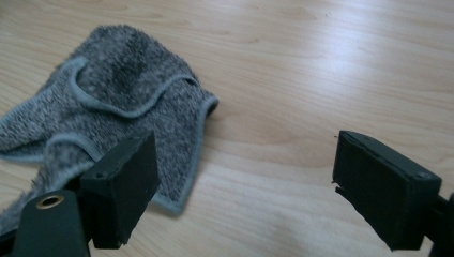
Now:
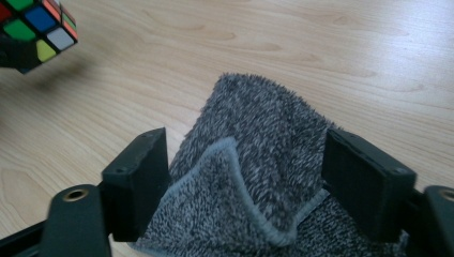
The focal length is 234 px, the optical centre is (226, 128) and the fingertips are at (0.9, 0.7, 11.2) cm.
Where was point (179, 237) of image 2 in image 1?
[31, 130]
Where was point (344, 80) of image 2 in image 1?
[204, 37]
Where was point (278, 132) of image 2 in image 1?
[120, 52]
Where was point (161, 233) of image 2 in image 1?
[16, 131]
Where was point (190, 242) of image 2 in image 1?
[41, 134]
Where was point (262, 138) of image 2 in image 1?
[105, 55]
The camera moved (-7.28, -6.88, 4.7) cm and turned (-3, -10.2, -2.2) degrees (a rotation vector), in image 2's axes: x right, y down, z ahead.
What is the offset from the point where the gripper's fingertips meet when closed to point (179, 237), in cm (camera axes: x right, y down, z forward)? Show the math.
Same point in image 1: (31, 130)
Lens distortion: small
With the camera's turn undone = (31, 130) rotated by (3, 10.2, 2.2) degrees = (93, 112)
Shift in y = 112 - 237 = -125 px
Pixels from centre = 112 - 128 = -16 px
Depth = (focal length * move down - pixels from centre * move ahead) / shift = (234 * (-6.88) - (-16) * 4.7) / (-125) = (-1609.92 - (-75.2)) / (-125) = -1534.72 / (-125) = 12.3 cm
Right of the camera = (x - centre x) * depth / focal length = (179 - 226) * 12.3 / 234 = -2.5 cm
Down from the camera = (y - centre y) * depth / focal length = (237 - 128) * 12.3 / 234 = 5.7 cm
Offset = (right, down, depth) - fingertips = (-2.5, 5.7, 12.3) - (0.9, 0.7, 11.2) = (-3.4, 5.0, 1.1) cm
Would closing now pinch that exact spot? no
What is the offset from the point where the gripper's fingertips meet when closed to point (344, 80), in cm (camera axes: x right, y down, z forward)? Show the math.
Same point in image 1: (204, 37)
Lens distortion: small
With the camera's turn undone = (204, 37) rotated by (3, 10.2, 2.2) degrees = (250, 23)
Shift in x = 250 - 344 = -94 px
Pixels from centre = 250 - 226 = 24 px
Depth = (focal length * move right - pixels from centre * move ahead) / shift = (234 * (-7.28) - 24 * 4.7) / (-94) = (-1703.52 - 112.8) / (-94) = -1816.32 / (-94) = 19.3 cm
Right of the camera = (x - centre x) * depth / focal length = (344 - 226) * 19.3 / 234 = 9.7 cm
Down from the camera = (y - centre y) * depth / focal length = (80 - 128) * 19.3 / 234 = -4.0 cm
Offset = (right, down, depth) - fingertips = (9.7, -4.0, 19.3) - (0.9, 0.7, 11.2) = (8.8, -4.7, 8.1) cm
Would closing now pinch that exact spot? no
